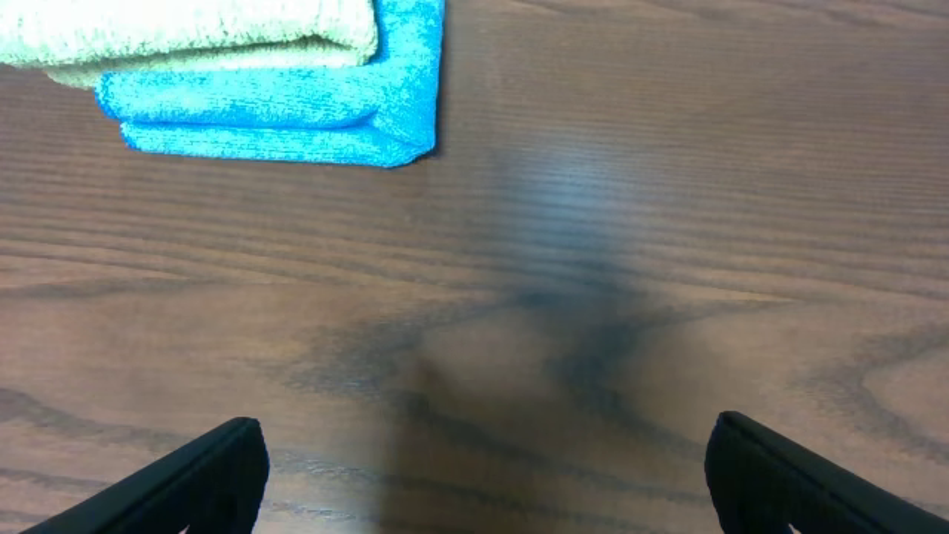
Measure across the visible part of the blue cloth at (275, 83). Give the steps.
Actual size ~ 14.7 cm
Edges: (100, 83), (438, 83)
Apparent size = 438 - 100 = 338 px
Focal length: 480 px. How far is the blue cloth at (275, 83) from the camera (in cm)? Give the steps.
Distance from the camera = focal length * actual size / apparent size = 480 * 14.7 / 338 = 20.9 cm
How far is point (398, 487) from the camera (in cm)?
18.1
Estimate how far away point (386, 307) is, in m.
0.210
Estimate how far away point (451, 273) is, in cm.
21.7
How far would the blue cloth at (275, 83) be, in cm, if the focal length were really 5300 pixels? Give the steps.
Distance from the camera = focal length * actual size / apparent size = 5300 * 14.7 / 338 = 230.5 cm
